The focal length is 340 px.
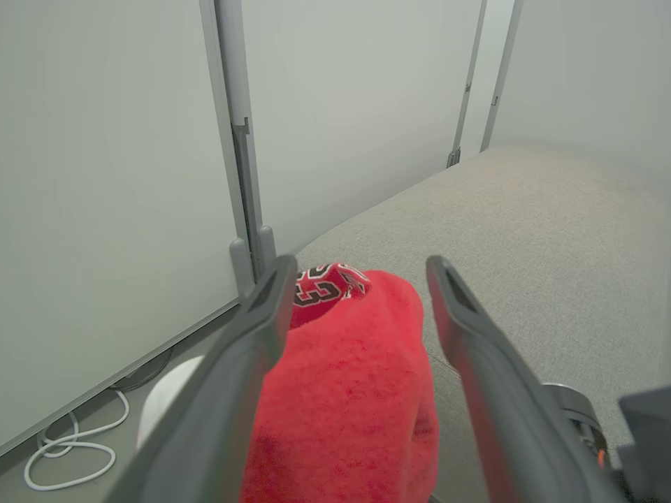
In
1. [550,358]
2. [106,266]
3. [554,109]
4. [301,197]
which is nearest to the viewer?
[550,358]

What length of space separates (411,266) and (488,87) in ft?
3.614

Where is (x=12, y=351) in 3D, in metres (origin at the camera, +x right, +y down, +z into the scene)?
(-0.495, 0.153, 0.556)

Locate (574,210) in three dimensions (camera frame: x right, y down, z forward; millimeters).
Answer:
(494, -84, 653)

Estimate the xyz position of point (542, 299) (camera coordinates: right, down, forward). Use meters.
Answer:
(0.281, 0.066, 0.439)

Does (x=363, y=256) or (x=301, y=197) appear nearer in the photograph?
(x=363, y=256)

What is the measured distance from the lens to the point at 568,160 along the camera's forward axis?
3.160 feet

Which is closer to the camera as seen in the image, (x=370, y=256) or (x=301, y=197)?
(x=370, y=256)

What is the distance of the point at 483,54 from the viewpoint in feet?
3.949

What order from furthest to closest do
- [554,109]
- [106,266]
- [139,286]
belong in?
[554,109], [139,286], [106,266]

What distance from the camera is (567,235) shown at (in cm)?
57.1

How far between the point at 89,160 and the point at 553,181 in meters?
0.939

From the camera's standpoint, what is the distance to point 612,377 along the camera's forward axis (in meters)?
0.352

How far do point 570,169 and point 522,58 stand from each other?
53.0 centimetres

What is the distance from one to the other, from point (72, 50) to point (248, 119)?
0.965ft

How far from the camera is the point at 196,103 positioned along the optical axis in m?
0.619

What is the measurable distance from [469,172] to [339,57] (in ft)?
1.411

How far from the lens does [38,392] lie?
60.6 cm

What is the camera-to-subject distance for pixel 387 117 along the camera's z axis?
3.355 ft

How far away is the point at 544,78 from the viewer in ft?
3.663

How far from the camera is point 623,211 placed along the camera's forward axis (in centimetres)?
68.7

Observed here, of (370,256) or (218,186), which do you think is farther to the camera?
(218,186)

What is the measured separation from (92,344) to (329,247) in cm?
46.3
